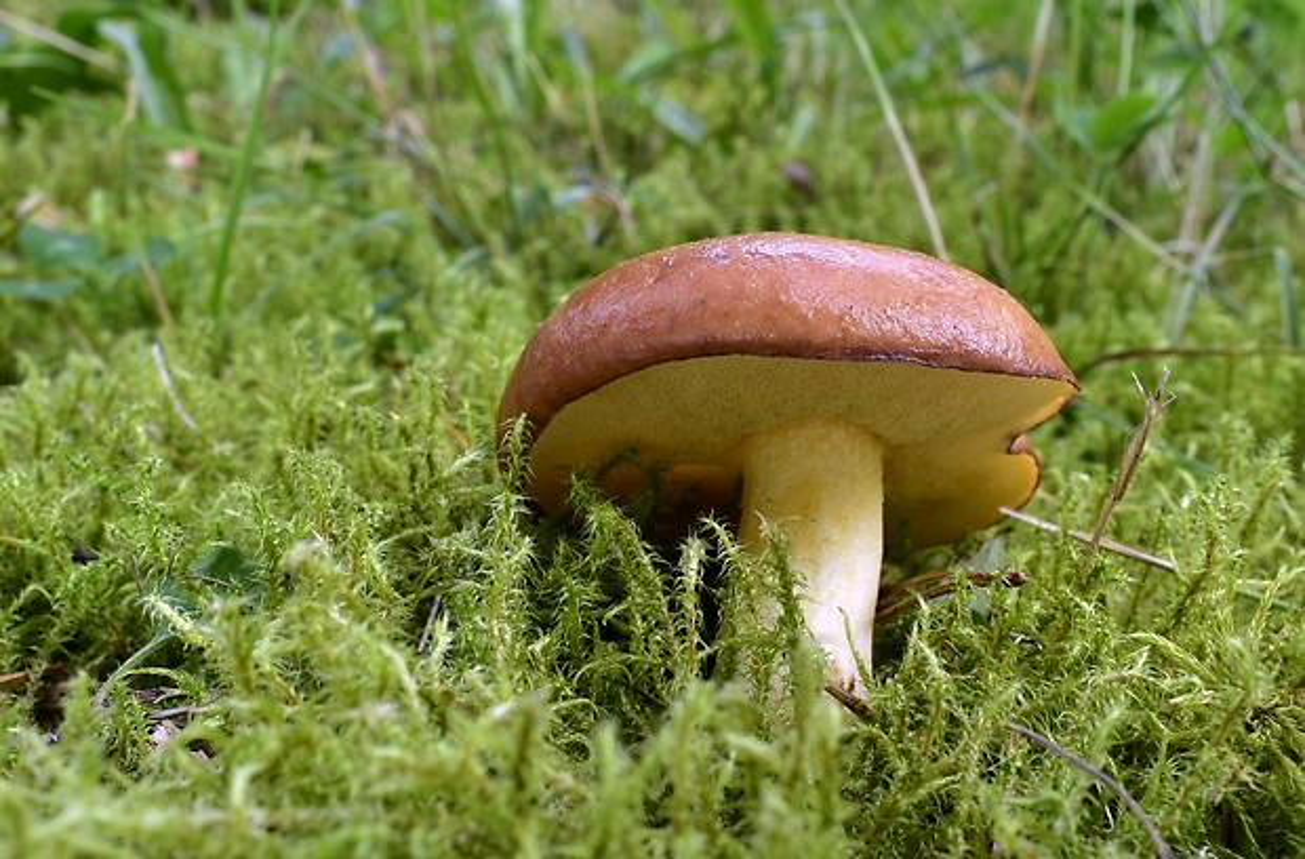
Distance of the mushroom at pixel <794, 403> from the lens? About 19.7 centimetres.
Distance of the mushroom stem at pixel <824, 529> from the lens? About 20.8 centimetres.
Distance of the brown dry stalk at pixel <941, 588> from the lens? About 21.8 centimetres.
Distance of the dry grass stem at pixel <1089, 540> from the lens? About 22.4 centimetres.
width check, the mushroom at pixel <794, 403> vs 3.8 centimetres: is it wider Yep.
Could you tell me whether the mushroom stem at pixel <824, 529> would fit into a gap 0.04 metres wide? Yep.
